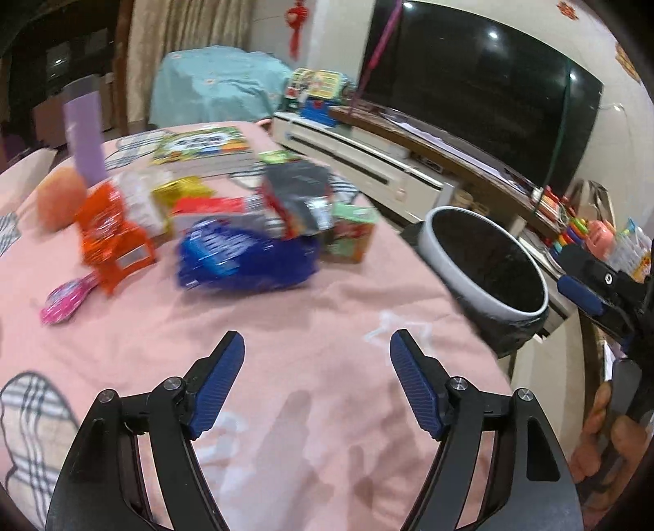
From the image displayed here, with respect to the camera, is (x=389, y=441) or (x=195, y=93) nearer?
(x=389, y=441)

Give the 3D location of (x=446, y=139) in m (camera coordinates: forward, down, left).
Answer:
(0.990, -0.625, -0.639)

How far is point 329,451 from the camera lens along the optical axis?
12.5 cm

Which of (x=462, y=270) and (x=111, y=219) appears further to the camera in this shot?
(x=462, y=270)

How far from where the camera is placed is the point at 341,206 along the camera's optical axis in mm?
239

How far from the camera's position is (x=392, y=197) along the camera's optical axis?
1.146 meters

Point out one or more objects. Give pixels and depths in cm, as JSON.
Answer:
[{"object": "blue packet", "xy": [245, 261], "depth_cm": 17.5}, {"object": "green carton", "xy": [351, 237], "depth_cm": 23.4}]

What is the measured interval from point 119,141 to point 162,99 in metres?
1.538

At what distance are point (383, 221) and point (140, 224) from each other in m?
0.279

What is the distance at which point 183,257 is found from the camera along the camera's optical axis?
0.163 m

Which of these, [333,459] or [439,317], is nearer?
[333,459]

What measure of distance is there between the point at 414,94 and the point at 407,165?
0.408 meters

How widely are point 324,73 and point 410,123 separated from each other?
63.5cm

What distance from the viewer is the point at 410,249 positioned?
27.1 cm

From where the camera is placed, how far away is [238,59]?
1307mm

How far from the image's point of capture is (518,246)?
0.975 feet

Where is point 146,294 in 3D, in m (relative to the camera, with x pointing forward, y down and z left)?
(0.182, 0.022, 0.145)

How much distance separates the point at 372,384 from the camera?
16.1 cm
